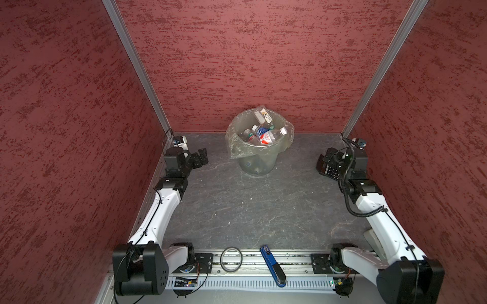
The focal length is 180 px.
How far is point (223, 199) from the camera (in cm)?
94.6
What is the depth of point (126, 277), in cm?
39.9
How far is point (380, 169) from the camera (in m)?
0.946
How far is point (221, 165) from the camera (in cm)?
108.2
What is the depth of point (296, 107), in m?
1.111
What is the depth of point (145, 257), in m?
0.396
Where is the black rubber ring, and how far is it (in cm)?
(241, 257), 76.1 cm
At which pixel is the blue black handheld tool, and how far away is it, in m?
(280, 278), 0.696 m
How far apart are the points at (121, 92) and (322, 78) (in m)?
0.967
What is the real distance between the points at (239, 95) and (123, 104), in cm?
56.3
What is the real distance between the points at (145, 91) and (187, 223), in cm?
72.9
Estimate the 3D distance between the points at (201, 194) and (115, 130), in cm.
48.3
